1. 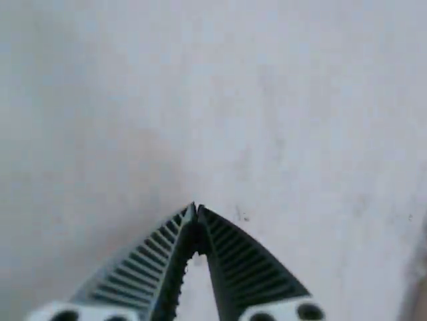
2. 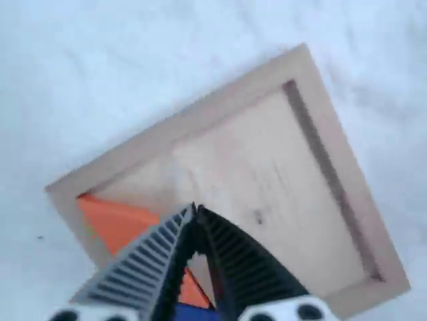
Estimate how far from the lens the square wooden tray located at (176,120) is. 0.12 metres
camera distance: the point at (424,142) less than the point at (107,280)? no
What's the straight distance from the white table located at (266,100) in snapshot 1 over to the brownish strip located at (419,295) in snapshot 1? 0.12 metres
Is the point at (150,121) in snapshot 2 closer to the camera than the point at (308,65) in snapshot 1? yes
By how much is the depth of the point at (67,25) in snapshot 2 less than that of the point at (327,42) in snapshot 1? 0.05 metres
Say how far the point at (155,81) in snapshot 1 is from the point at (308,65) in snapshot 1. 0.08 metres
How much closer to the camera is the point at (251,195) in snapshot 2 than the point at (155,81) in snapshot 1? 0.02 metres
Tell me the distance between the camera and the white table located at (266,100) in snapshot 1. 0.16 metres
